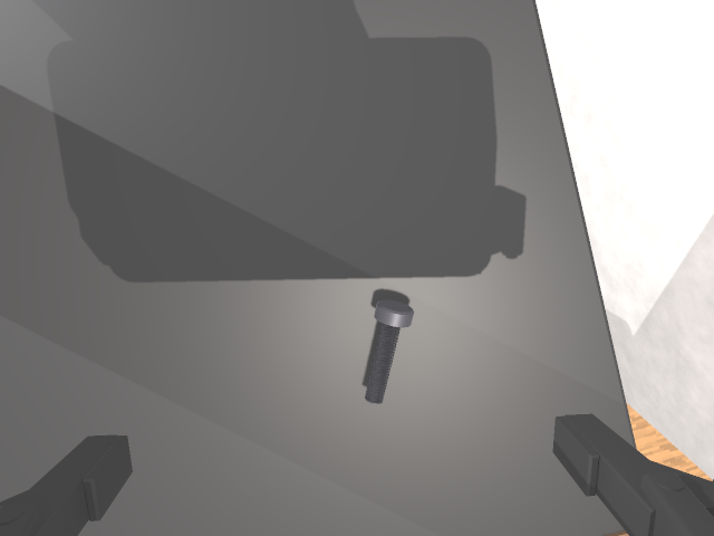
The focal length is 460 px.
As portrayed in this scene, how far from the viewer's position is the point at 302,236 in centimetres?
18.4

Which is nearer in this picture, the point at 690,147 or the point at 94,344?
the point at 94,344

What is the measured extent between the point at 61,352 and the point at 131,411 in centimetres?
3.8

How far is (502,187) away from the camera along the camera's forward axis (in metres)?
0.181

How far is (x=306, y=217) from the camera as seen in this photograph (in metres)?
0.182

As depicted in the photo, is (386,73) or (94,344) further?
(94,344)

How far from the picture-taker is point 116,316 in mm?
191

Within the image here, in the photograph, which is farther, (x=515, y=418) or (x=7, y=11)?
(x=515, y=418)

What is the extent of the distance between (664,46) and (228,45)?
610mm

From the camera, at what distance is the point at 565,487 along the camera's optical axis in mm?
214

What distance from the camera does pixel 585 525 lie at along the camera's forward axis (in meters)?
0.219

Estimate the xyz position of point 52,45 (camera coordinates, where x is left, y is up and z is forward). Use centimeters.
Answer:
(10.9, 8.0, 16.6)

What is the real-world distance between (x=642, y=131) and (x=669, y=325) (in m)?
0.321

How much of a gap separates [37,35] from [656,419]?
1094 mm

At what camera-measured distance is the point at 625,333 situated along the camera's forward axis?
3.023ft

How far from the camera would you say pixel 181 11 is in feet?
0.539

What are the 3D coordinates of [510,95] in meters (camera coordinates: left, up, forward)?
(-0.057, 0.064, 0.173)
